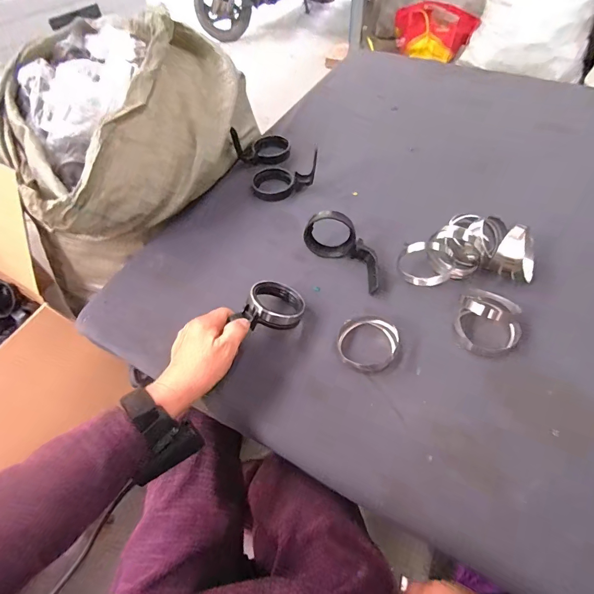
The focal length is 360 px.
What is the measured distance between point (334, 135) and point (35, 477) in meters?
0.697

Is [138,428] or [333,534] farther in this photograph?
[333,534]

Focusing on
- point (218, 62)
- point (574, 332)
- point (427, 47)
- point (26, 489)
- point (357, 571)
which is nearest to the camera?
point (26, 489)

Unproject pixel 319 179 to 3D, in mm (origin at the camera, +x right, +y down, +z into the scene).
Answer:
(39, -203, 622)

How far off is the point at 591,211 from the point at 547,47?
158.2 centimetres

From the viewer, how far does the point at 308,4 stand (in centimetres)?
229.9

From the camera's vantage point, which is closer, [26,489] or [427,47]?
[26,489]

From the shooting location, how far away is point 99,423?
30.1cm

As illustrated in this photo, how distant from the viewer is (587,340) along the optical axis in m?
0.450

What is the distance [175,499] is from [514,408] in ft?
1.310

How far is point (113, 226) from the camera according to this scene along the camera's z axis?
50.6 centimetres

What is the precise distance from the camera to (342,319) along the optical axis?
18.13 inches

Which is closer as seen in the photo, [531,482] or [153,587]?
[531,482]

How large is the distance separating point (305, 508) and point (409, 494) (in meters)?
0.112

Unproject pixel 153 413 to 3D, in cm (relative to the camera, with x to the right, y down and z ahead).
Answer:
(-12.7, 10.3, 31.9)

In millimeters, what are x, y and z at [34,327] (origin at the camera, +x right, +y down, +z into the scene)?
(-450, 52, 617)

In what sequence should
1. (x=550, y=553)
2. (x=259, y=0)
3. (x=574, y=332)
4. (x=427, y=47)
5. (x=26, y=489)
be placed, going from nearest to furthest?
(x=26, y=489)
(x=550, y=553)
(x=574, y=332)
(x=427, y=47)
(x=259, y=0)

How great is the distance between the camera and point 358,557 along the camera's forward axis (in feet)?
1.234

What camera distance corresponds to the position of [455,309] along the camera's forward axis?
17.64 inches

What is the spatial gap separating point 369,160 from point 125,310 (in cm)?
49.0

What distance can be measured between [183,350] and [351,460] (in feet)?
0.681

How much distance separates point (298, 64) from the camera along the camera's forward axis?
2063mm

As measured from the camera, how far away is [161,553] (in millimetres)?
404
